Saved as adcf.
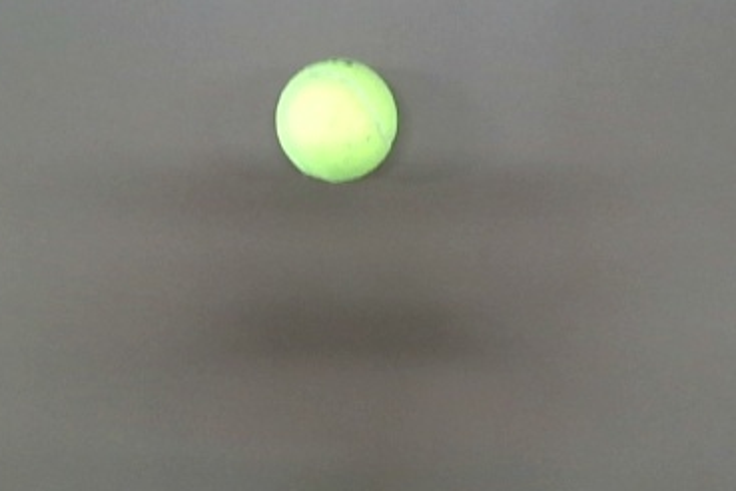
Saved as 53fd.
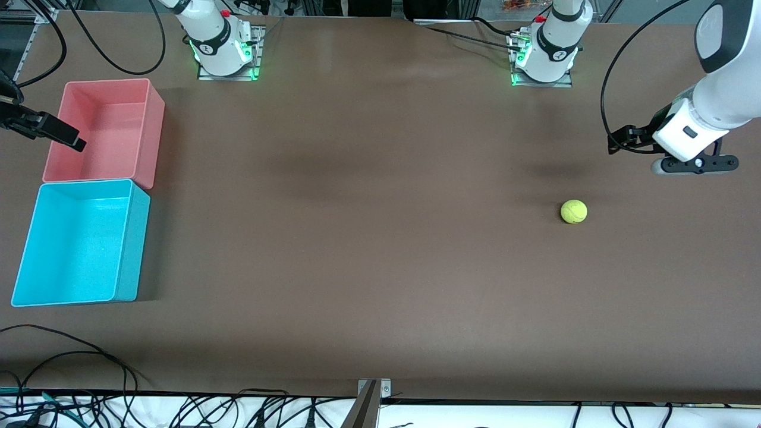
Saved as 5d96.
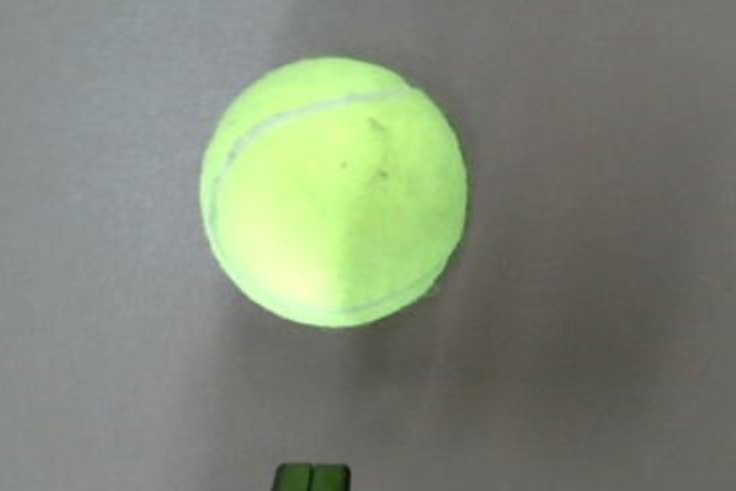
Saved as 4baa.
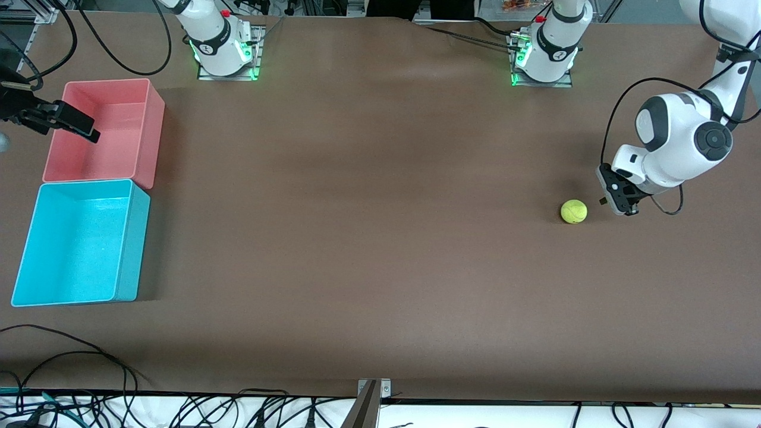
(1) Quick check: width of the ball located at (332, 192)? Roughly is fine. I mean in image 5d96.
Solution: 63 millimeters
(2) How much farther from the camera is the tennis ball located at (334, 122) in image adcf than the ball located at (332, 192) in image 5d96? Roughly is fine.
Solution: 231 millimeters
